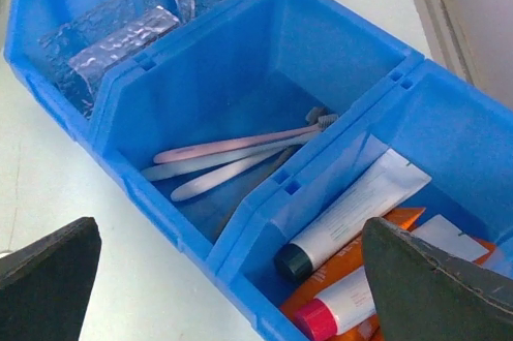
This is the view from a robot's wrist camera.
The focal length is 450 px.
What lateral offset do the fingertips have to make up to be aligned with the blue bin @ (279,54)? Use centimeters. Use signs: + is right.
+5.3
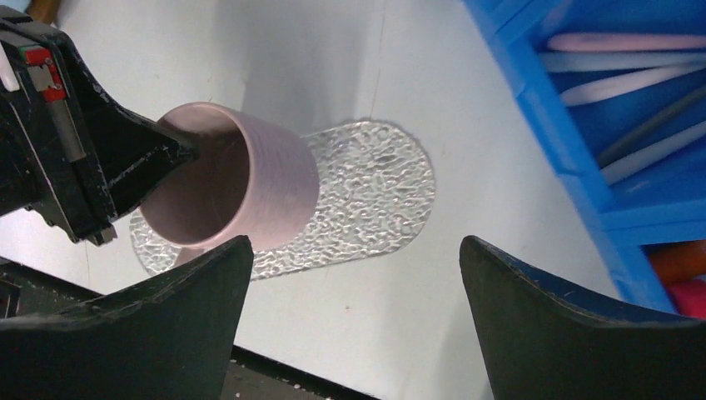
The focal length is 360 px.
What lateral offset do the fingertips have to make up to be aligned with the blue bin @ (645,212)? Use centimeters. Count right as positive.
+17.1
